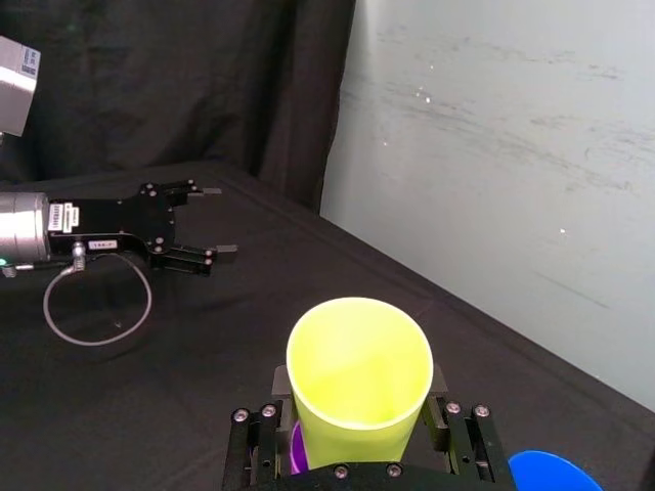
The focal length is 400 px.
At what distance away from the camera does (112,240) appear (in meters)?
0.337

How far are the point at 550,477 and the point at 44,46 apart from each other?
0.841m

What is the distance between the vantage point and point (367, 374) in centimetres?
18.7

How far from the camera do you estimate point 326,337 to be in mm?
178

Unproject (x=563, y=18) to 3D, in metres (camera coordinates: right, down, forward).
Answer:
(0.338, -0.341, 0.583)

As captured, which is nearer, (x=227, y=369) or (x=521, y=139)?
(x=227, y=369)

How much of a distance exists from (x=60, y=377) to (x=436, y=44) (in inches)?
29.92

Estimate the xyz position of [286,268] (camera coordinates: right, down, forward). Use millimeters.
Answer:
(-60, 22, 538)

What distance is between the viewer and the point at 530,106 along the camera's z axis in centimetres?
64.4

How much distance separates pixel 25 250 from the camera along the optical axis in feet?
1.010

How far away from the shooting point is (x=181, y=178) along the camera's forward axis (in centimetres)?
74.8

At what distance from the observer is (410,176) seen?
2.793ft

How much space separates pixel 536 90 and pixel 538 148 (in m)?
0.091

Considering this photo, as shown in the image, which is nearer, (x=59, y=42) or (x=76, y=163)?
(x=59, y=42)

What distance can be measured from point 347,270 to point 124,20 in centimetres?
55.6

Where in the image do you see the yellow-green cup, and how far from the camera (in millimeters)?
(358, 373), 187 millimeters

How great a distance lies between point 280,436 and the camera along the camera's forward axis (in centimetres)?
14.7

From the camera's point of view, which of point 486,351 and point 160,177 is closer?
point 486,351
